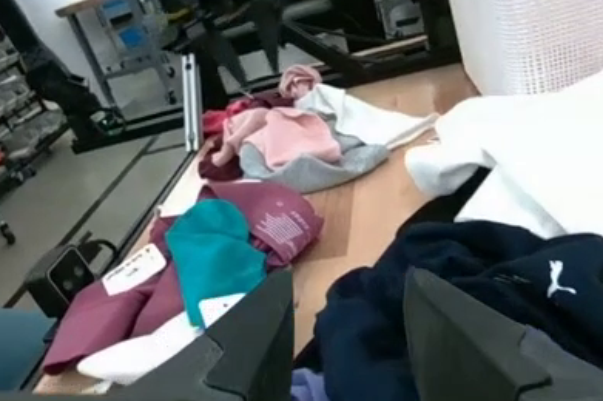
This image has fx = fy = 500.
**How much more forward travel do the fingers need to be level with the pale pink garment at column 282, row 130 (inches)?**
The axial distance from the jaws to the pale pink garment at column 282, row 130 is 17.5 in.

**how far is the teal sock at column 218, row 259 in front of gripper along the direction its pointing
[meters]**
The forward offset of the teal sock at column 218, row 259 from the gripper's fingertips along the tool axis is 0.232 m.

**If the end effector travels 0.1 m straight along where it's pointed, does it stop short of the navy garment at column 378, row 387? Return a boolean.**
False

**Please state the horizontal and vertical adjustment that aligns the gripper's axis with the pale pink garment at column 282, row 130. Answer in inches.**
The alignment correction needed for the pale pink garment at column 282, row 130 in the end effector's frame is 1.1 in left and 2.2 in down.

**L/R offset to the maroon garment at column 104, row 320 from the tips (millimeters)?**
In the left-right direction, the maroon garment at column 104, row 320 is displaced from the claw by 151 mm left.

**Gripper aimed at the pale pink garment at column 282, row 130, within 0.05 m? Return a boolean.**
False

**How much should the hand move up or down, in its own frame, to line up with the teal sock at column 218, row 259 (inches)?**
The up/down offset of the teal sock at column 218, row 259 from the tool axis, in the tool frame, is 4.2 in down.

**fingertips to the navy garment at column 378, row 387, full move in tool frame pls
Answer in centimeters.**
In the gripper's own frame, the offset from the fingertips to the navy garment at column 378, row 387 is 2.2 cm right, 8.6 cm down and 7.0 cm forward.

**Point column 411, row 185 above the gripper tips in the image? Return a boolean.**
True.

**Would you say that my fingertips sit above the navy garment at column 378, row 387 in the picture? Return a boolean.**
True.

